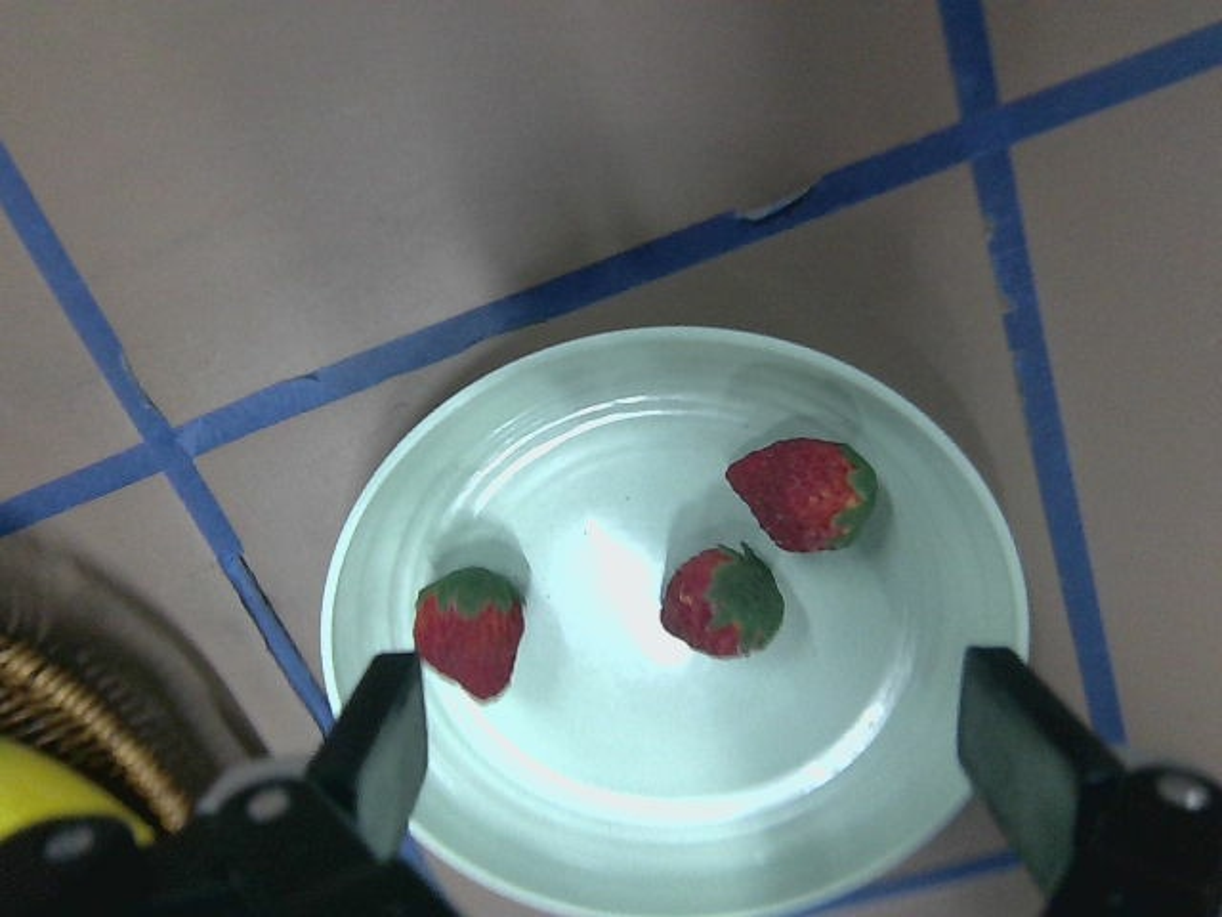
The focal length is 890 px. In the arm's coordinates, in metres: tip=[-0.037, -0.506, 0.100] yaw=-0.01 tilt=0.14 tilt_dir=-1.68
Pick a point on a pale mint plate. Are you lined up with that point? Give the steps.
Pale mint plate: at (642, 774)
Spot straight below the gripper: (679, 478)
Offset right in the image ≈ -0.011 m
Offset up in the image ≈ -0.103 m
Image right, in the arm's axes = (cos(yaw), sin(yaw)) = (cos(-0.01), sin(-0.01)) = (1.000, -0.010)
Image up, in the arm's axes = (-sin(yaw), cos(yaw)) = (0.010, 1.000)
Move = offset right × image right + offset up × image up = -0.011 × (1.000, -0.010) + (-0.103) × (0.010, 1.000) = (-0.012, -0.103) m
Target = tip + move = (-0.037, -0.506) + (-0.012, -0.103) = (-0.049, -0.609) m
Length of the move = √((-0.012)² + (-0.103)²) = 0.104 m
Lined up (within 0.02 m)? 0.104 ≥ 0.02, so no
